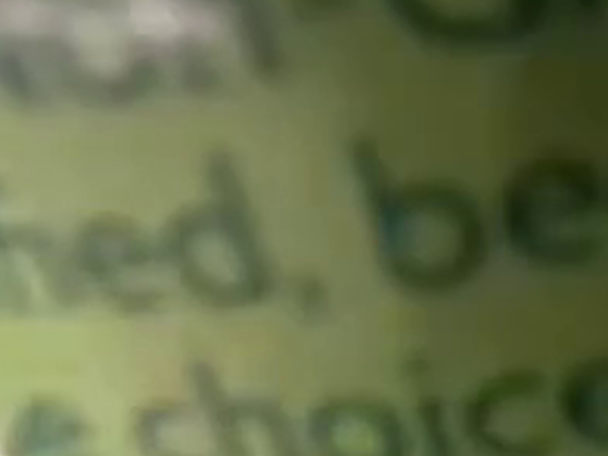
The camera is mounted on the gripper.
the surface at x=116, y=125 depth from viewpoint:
56 mm
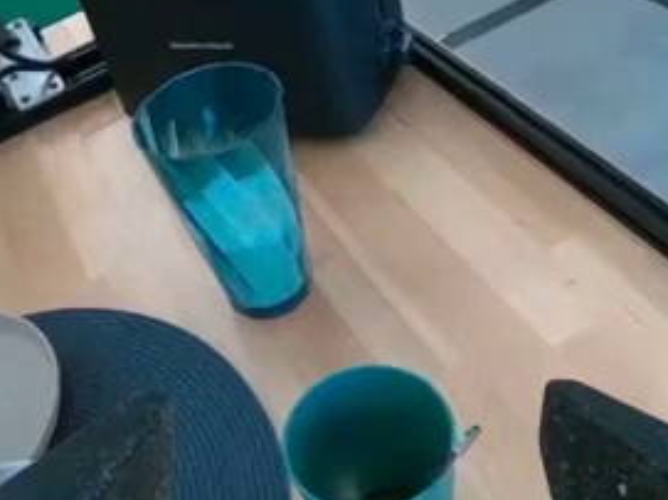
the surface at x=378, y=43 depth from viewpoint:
649 mm
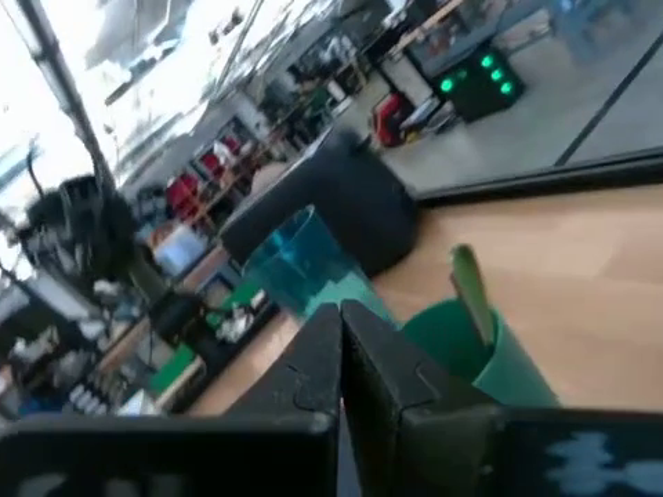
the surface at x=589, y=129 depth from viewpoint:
2354 mm
